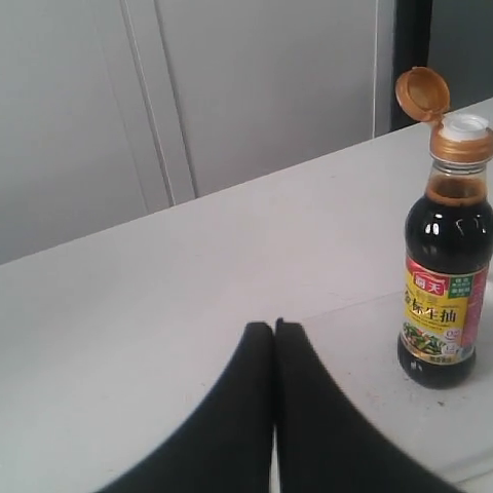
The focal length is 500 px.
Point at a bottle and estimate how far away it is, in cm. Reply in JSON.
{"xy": [450, 231], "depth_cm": 36.0}
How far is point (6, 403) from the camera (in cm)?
48.3
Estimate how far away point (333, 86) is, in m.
1.223
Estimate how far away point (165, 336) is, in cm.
53.4
